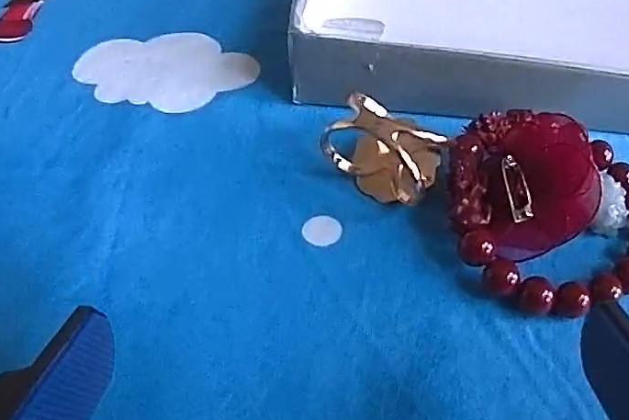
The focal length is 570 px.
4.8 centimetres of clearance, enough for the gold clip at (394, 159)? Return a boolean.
True
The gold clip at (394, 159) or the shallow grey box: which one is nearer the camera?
gold clip
